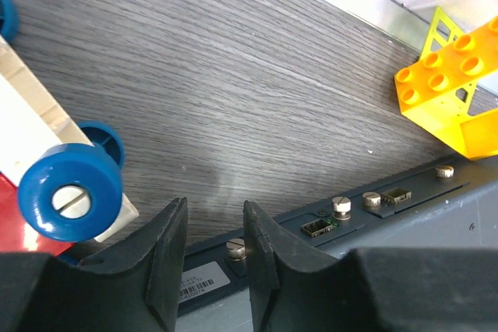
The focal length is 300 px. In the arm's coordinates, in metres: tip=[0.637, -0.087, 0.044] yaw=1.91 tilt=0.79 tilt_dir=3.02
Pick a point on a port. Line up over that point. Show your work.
Port: at (397, 195)
Where the gripper would land: (203, 196)
Offset right in the picture ≈ 0.116 m
Offset up in the picture ≈ -0.006 m
Picture right, in the arm's axes = (cos(yaw), sin(yaw)) = (cos(1.91), sin(1.91)) = (-0.333, 0.943)
Picture up, in the arm's axes = (-sin(yaw), cos(yaw)) = (-0.943, -0.333)
Move = offset right × picture right + offset up × picture up = 0.116 × (-0.333, 0.943) + (-0.006) × (-0.943, -0.333) = (-0.033, 0.111) m
Goal = tip + move = (0.637, -0.087) + (-0.033, 0.111) = (0.604, 0.024) m
Distance to move = √((-0.033)² + 0.111²) = 0.116 m
Lined up before the move (within 0.02 m)? 0.116 ≥ 0.02, so no
